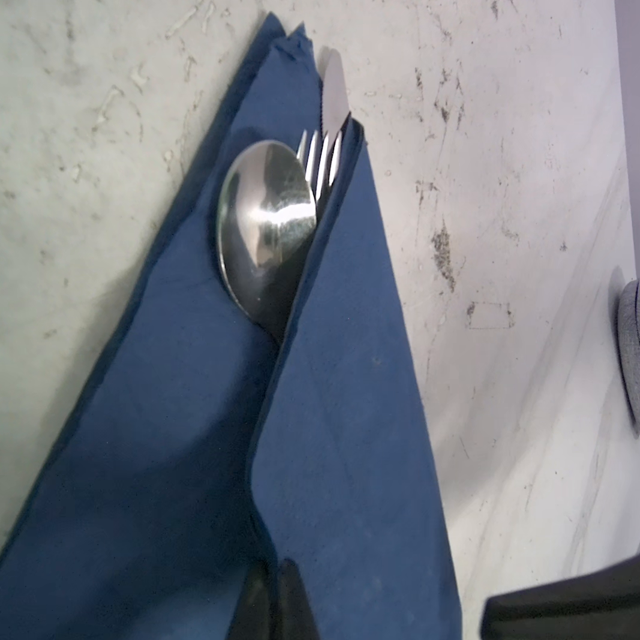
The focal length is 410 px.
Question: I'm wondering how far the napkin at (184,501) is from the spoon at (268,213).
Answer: That's roughly 75 mm.

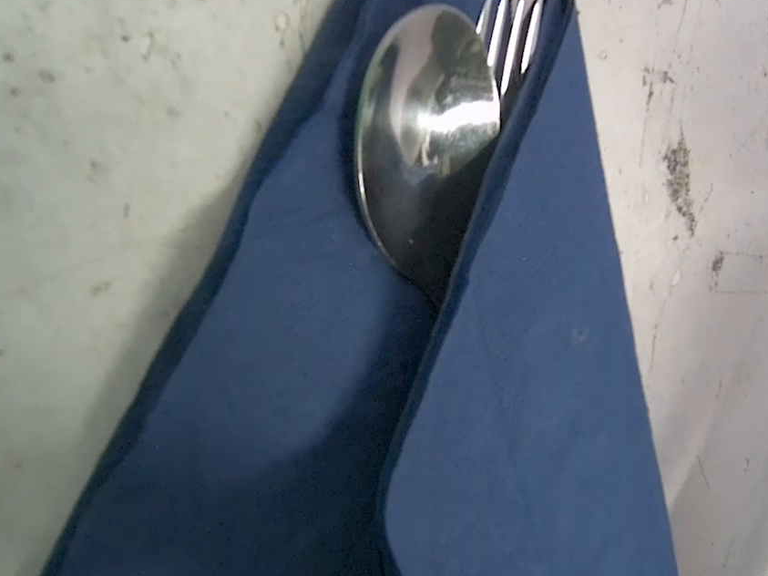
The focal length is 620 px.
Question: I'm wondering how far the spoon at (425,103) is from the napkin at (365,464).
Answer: That's roughly 62 mm.

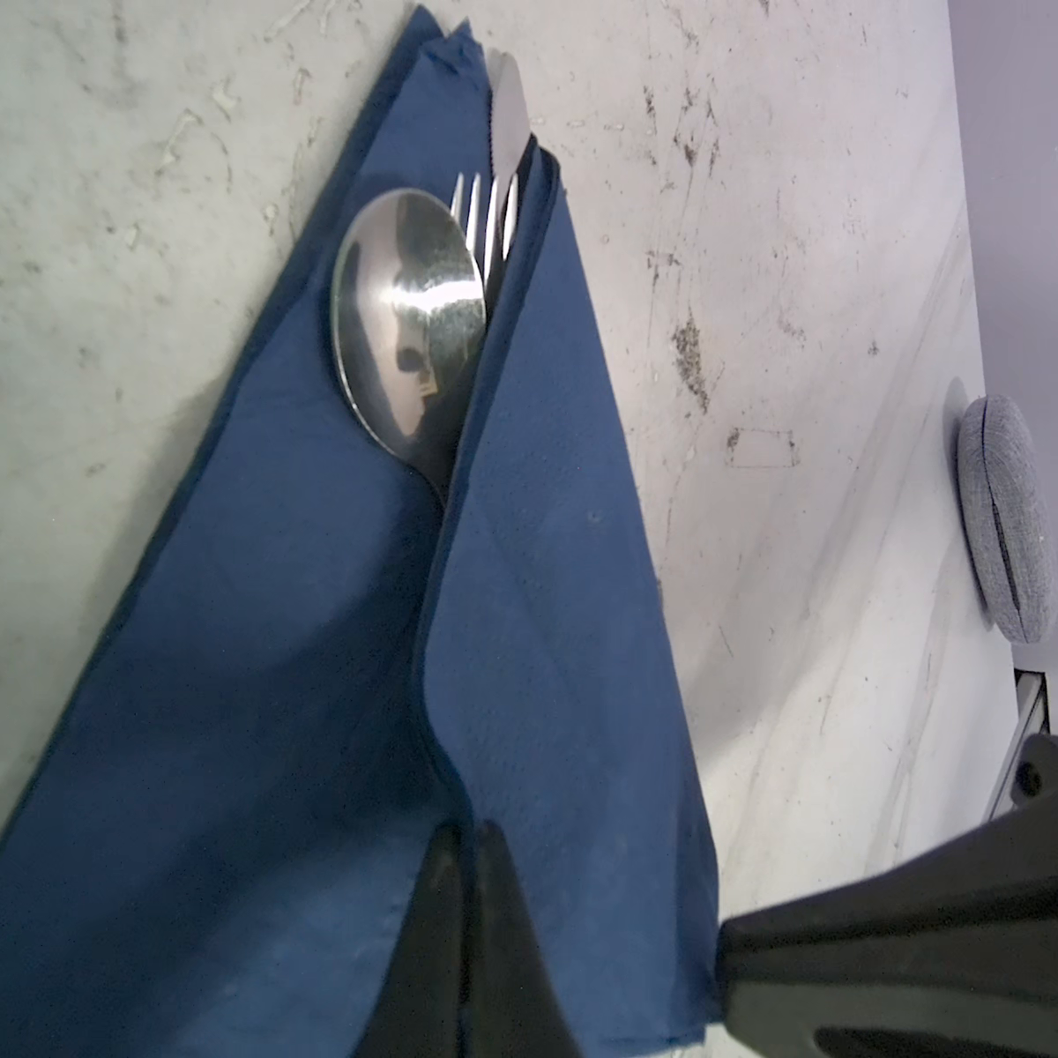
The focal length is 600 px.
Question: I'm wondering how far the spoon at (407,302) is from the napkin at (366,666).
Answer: That's roughly 65 mm.

